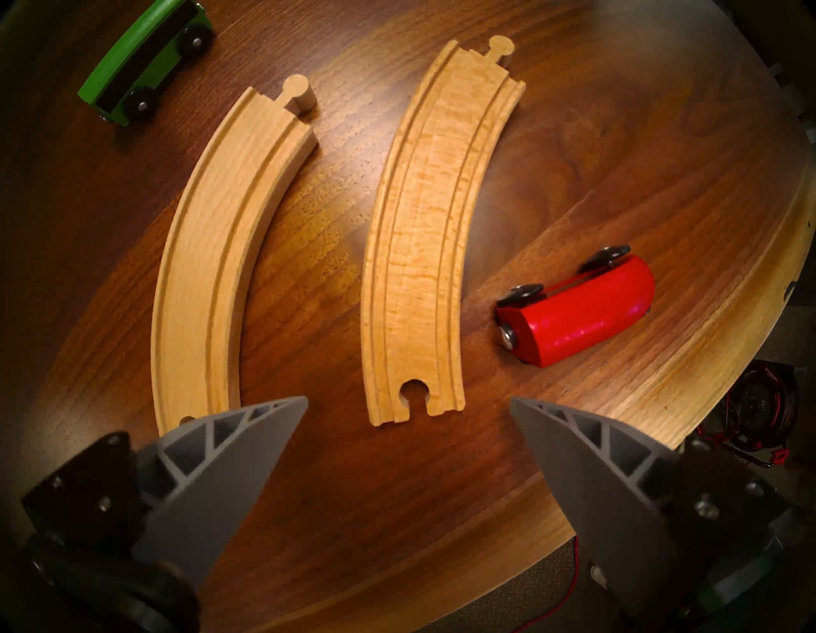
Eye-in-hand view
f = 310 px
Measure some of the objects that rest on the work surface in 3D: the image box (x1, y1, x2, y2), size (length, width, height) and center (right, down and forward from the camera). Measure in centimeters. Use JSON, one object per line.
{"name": "red toy train car", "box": [494, 246, 655, 367], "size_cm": [6.2, 2.5, 3.9], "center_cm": [6.4, -0.7, 11.6]}

